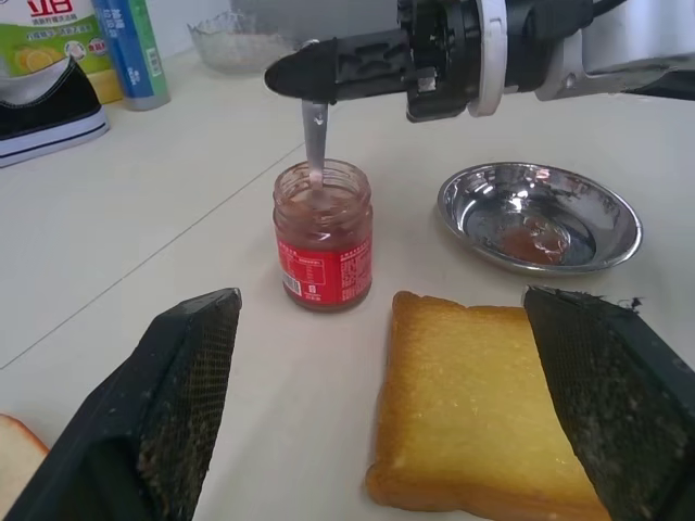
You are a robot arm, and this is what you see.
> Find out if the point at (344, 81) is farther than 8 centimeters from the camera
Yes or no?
yes
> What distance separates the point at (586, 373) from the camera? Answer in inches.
It's 3.0 inches away.
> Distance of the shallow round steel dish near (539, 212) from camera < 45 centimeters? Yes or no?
yes
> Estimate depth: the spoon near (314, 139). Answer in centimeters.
Maybe 23.3 centimeters.
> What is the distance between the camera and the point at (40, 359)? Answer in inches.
It's roughly 9.7 inches from the lens.
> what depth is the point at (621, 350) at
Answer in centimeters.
That's 6.7 centimeters.
